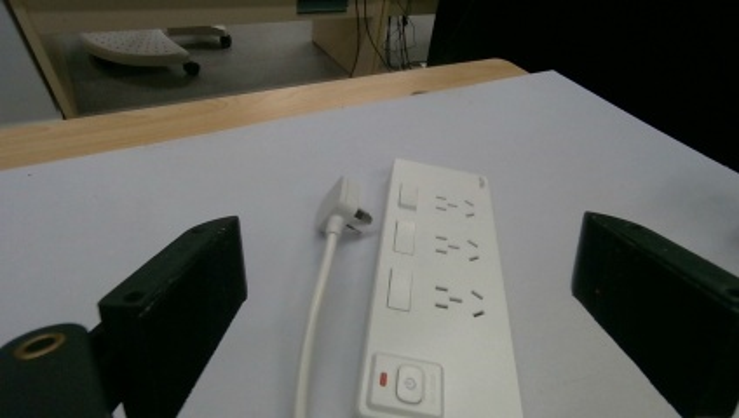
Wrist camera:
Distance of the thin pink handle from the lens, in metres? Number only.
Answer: not in frame
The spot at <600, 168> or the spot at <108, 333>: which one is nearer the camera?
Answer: spot at <108, 333>
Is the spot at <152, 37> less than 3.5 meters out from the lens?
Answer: yes
